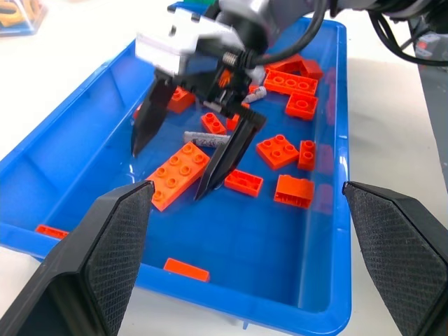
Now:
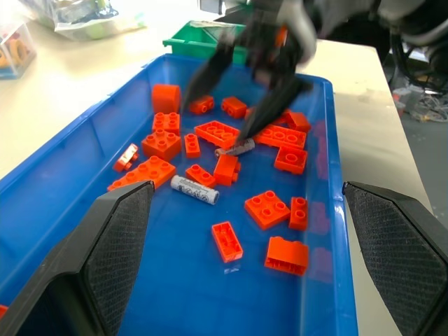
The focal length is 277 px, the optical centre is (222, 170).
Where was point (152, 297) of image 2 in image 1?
[175, 225]
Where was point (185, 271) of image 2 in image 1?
[203, 204]
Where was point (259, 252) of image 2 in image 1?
[269, 188]
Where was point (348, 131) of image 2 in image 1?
[361, 78]
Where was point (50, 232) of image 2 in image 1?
[83, 172]
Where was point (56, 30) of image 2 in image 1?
out of view
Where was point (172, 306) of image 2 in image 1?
[192, 232]
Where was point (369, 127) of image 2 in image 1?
[384, 74]
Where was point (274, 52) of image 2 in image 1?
out of view
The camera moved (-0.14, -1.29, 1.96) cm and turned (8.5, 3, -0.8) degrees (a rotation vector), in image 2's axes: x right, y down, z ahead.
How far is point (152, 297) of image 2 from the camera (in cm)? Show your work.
Same point in image 1: (175, 225)
Lens distortion: small
Without the rotation = (175, 225) rotated by (-8.5, -3, 0.8) degrees = (156, 269)
Parallax in y = 269 - 297 = -28 px
Pixels from centre = 269 - 170 = 99 px
Depth = (focal length × move down - pixels from centre × move ahead) / parallax = (277 × (-1.29) - 99 × 1.96) / (-28) = (-357.33 - 194.04) / (-28) = -551.37 / (-28) = 19.7 cm
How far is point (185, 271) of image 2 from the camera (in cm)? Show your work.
Same point in image 1: (203, 204)
Lens distortion: small
Without the rotation = (203, 204) rotated by (-8.5, -3, 0.8) degrees = (187, 247)
Parallax in y = 247 - 271 = -24 px
Pixels from centre = 247 - 170 = 77 px
Depth = (focal length × move down - pixels from centre × move ahead) / parallax = (277 × (-1.29) - 77 × 1.96) / (-24) = (-357.33 - 150.92) / (-24) = -508.25 / (-24) = 21.2 cm
